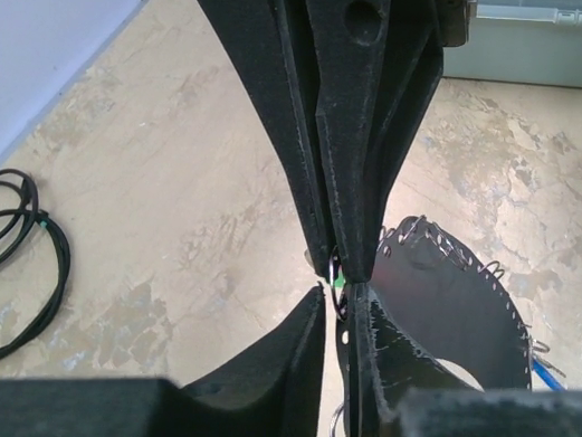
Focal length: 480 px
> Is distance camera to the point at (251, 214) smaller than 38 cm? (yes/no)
No
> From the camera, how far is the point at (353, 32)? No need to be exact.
10 cm
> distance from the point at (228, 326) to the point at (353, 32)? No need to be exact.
38 cm
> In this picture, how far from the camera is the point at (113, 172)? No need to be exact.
60 cm
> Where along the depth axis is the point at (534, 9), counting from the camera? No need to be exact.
45 cm
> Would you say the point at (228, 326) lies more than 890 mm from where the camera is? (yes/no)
No
